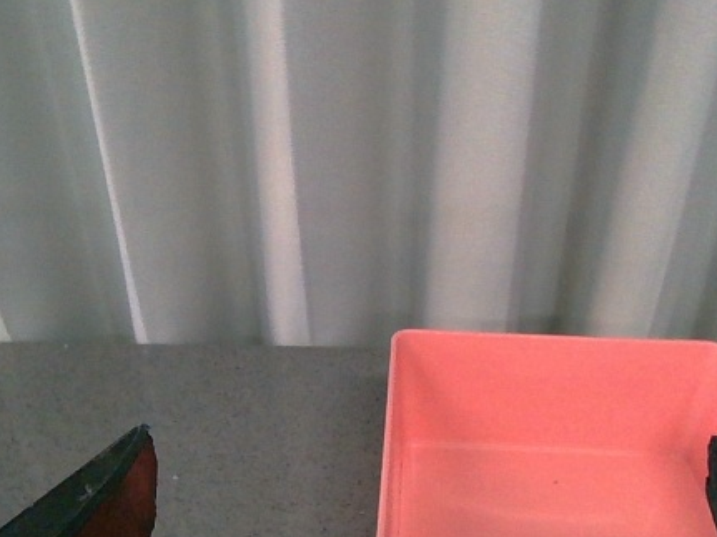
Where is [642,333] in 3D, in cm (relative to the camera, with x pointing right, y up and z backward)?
(26.9, -6.2, -61.9)

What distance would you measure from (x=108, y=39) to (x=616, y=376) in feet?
1.530

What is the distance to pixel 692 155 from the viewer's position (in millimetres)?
530

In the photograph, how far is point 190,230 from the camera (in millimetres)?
631

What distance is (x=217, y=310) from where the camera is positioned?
0.683m

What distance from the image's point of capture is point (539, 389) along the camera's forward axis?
1.610 feet

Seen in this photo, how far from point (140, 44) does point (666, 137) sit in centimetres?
42.8

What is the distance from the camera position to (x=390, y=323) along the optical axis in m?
0.667

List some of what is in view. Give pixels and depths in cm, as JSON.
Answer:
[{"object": "bin", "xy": [566, 393], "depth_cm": 49.0}]

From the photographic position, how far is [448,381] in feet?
1.623

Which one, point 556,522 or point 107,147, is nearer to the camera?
point 556,522

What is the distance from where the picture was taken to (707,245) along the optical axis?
2.026 ft

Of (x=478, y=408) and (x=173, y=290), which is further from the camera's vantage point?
(x=173, y=290)

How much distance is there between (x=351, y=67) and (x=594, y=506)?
0.384 m

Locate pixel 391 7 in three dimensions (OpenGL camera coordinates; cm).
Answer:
(2.6, 20.4, -52.6)

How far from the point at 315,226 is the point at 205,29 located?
189 millimetres

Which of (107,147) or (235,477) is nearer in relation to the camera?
(235,477)

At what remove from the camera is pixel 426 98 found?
1.809 ft
